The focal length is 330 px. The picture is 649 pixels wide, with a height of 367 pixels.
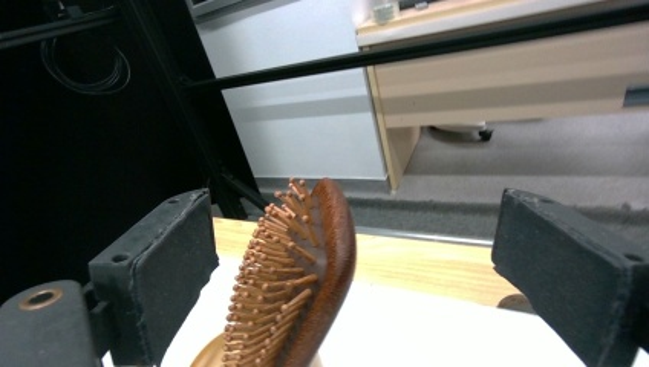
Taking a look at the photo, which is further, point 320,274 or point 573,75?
point 573,75

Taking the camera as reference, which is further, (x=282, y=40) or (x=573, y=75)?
(x=282, y=40)

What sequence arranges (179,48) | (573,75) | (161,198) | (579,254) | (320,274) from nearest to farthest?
1. (579,254)
2. (320,274)
3. (573,75)
4. (179,48)
5. (161,198)

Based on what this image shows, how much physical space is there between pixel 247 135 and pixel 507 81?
118.2cm

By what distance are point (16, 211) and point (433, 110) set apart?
149.2cm

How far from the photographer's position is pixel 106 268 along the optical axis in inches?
2.52

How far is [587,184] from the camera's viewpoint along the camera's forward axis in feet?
4.19

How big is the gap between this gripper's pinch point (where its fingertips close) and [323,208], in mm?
44

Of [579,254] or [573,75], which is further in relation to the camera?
[573,75]

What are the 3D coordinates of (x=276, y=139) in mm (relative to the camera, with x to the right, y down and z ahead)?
(-235, -216, 1658)

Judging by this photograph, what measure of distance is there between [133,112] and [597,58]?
164.2cm

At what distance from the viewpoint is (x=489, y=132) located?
1.70 metres

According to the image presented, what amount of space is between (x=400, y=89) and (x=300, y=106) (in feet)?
1.45

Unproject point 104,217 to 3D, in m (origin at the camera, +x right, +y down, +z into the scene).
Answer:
(-0.860, 0.137, 1.300)

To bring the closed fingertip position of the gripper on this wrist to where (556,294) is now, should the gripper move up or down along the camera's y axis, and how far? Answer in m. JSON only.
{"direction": "down", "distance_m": 0.019}

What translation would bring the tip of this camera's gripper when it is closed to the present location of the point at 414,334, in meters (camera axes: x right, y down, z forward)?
(0.074, 0.132, 0.192)

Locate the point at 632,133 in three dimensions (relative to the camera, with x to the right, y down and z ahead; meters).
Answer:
(1.360, -0.218, 1.454)

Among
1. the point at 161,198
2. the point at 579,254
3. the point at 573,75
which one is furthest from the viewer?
the point at 161,198

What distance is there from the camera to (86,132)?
3.992 ft

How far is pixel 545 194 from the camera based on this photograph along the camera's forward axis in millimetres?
1283

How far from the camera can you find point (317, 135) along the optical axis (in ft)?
5.07

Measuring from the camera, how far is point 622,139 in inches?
56.69

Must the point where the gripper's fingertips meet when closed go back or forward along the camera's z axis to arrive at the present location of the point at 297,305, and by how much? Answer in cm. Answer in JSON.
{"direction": "forward", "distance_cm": 2.1}

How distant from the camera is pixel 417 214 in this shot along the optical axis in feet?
4.55

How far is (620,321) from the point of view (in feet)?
0.20

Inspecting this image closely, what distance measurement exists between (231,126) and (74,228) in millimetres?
696

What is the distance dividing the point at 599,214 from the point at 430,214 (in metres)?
0.56
